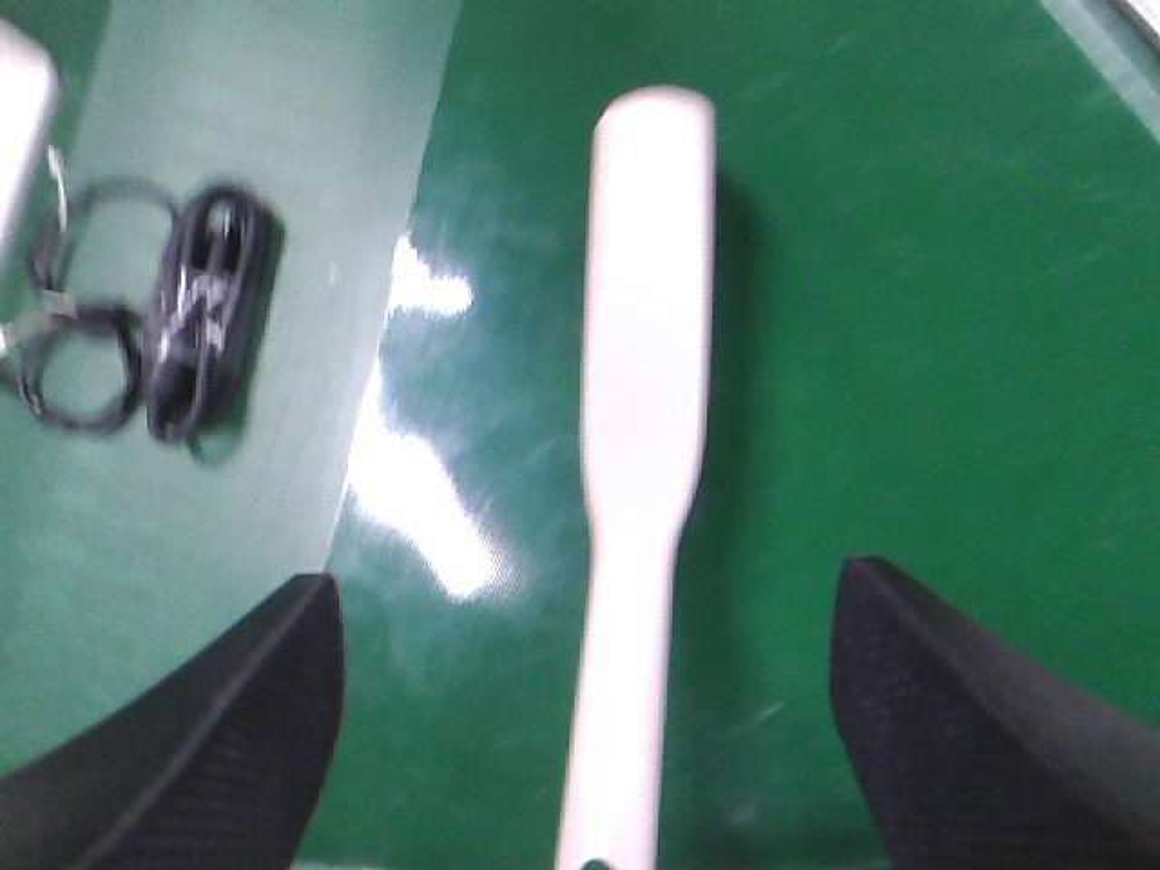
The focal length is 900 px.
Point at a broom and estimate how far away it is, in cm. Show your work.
Location: (644, 327)
Opposite edges: (582, 476), (696, 482)
Size in the image = √((696 - 582)² + (482 - 476)²) = 114 px
Physical size ≈ 3.5 cm
Depth = focal length × physical size / size in the image = 900 × 3.5 / 114 = 27.6 cm
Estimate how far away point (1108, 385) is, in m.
0.317
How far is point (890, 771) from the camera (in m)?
0.116
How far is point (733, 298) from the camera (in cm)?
33.5
